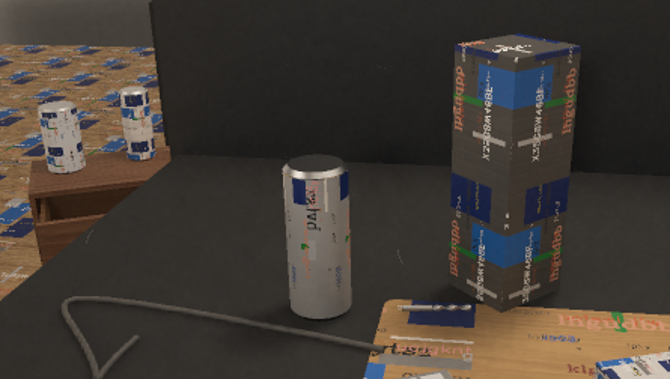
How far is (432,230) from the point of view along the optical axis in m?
0.88

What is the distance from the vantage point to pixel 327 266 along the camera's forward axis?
2.249 ft

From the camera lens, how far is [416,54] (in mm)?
1028

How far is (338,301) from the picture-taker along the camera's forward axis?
701 mm

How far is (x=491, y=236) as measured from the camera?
69.7 centimetres

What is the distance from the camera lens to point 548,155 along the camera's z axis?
0.68 m

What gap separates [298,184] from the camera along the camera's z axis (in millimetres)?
662

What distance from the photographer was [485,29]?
3.277 feet
